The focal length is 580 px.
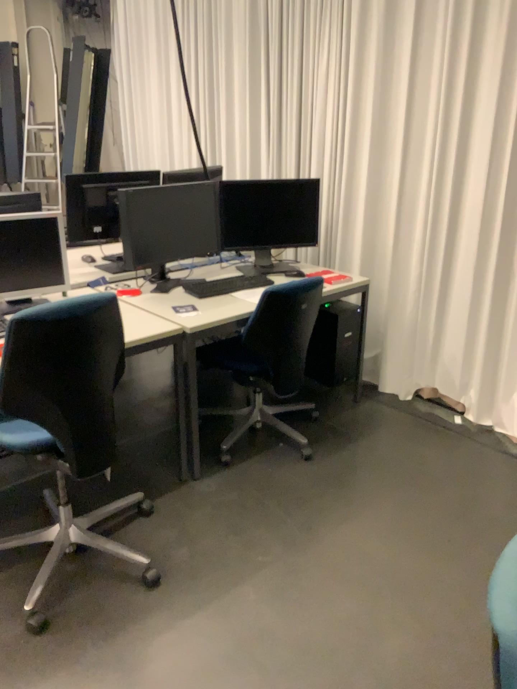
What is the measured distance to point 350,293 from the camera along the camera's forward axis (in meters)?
3.01

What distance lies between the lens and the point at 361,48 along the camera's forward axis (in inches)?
119

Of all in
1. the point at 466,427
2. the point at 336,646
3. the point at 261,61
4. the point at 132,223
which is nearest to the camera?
the point at 336,646

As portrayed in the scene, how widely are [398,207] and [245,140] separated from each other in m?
1.30

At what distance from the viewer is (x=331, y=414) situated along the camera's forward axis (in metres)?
3.17

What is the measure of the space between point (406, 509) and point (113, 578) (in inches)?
46.9

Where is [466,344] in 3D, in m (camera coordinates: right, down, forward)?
(1.07, 0.04, 2.98)

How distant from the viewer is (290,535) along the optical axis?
2.23 meters

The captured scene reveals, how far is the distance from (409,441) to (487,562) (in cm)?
87

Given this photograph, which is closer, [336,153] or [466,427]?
[466,427]

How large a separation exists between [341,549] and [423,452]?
85 centimetres

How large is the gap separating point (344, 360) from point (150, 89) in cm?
291

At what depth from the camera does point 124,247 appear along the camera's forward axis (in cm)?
274

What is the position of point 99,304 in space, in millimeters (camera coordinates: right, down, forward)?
(-473, -98, 1731)

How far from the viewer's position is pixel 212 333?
2553mm

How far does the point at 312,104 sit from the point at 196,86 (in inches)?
46.7

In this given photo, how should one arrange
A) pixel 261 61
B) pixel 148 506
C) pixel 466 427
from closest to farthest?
pixel 148 506, pixel 466 427, pixel 261 61

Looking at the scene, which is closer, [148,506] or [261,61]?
[148,506]

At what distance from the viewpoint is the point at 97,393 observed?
1.77 m

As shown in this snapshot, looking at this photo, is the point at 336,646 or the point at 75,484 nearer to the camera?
the point at 336,646

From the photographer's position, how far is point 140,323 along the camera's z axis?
2334 mm

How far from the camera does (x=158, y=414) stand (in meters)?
3.19

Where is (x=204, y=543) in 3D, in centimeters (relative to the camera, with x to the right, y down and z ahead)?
(-20, 78, 218)
